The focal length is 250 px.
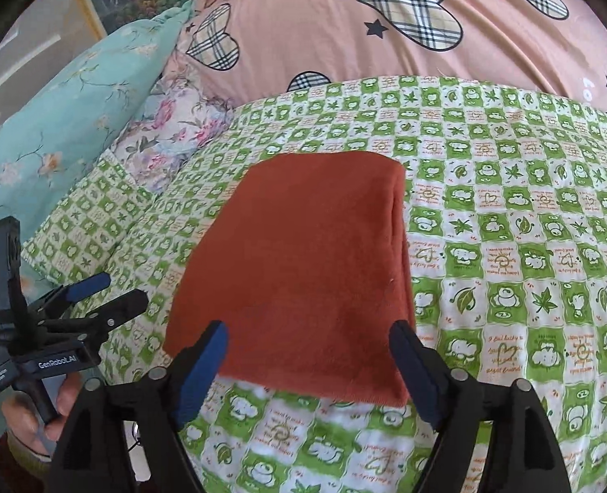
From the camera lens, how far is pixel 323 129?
0.428 metres

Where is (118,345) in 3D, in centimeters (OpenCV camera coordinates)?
(-27.3, 14.2, 27.4)

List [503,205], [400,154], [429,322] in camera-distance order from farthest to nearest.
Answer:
1. [400,154]
2. [503,205]
3. [429,322]

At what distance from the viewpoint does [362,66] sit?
1.370ft

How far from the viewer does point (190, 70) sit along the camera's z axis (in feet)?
1.797

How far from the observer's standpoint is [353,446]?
137 mm

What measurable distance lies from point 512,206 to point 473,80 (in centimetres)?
30.0

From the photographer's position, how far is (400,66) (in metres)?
0.379

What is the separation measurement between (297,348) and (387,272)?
8.9cm

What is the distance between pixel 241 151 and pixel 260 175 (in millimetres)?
183

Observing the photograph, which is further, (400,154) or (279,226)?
(400,154)

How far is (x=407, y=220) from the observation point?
258 mm

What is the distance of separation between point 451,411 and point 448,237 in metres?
0.218

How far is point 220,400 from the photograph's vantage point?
0.188 metres

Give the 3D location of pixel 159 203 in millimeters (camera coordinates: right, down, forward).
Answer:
(-340, -104, 517)

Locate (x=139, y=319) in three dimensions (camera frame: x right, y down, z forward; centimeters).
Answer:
(-23.9, 10.3, 29.7)

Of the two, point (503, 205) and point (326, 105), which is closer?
point (503, 205)

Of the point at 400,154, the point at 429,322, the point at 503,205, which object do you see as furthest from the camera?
the point at 400,154

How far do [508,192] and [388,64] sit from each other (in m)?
0.352

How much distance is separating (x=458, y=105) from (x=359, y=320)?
41.8 cm

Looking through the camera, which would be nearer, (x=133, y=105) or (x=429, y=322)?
(x=429, y=322)

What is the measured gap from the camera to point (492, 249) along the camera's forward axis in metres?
0.198

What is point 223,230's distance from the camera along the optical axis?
28.8 centimetres
